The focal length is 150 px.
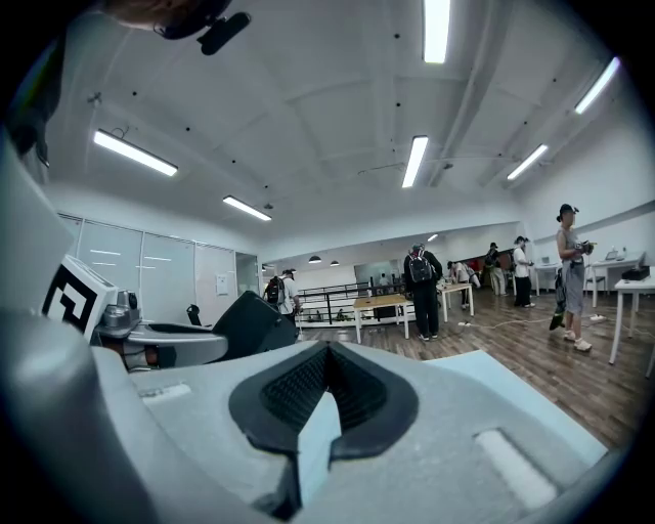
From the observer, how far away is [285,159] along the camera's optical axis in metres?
2.578

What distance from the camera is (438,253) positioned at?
19.892 ft

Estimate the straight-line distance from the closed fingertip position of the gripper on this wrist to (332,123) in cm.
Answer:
293.5

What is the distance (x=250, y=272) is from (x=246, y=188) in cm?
229.3

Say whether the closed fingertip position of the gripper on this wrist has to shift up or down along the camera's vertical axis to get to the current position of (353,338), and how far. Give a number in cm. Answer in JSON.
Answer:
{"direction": "down", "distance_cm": 147.2}

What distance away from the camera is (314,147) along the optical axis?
2.428m

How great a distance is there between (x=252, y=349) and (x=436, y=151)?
12.908ft

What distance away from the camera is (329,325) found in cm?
394.9

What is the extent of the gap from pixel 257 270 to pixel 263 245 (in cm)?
82.1

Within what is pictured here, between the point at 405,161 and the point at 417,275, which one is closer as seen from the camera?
the point at 417,275

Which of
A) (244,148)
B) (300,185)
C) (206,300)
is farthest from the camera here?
(300,185)

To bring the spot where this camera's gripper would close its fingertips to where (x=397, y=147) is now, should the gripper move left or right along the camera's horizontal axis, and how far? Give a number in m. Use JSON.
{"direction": "right", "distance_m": 1.306}

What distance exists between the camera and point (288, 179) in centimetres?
315.7

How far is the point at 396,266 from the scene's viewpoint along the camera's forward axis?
633.1 cm

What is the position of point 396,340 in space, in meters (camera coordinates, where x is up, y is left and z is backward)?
(-1.393, -1.215, -2.542)

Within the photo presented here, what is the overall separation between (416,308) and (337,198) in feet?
10.837

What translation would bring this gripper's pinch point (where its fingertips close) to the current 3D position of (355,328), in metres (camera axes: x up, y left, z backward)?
(-1.525, -0.636, -3.533)

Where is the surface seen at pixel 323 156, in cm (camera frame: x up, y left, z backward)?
(210.7, 12.2, -264.9)

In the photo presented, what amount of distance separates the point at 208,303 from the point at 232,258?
1.276 meters

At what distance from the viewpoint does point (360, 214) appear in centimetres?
386.8

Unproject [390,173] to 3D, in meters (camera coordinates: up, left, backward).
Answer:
(2.109, -1.396, -3.156)

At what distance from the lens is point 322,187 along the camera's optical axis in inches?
142.65

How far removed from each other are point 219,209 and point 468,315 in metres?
6.455

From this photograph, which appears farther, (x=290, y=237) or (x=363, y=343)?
(x=290, y=237)

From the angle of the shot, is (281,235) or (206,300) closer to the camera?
(206,300)

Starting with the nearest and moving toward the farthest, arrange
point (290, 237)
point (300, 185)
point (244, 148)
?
point (244, 148)
point (300, 185)
point (290, 237)

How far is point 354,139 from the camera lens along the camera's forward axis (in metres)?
2.299
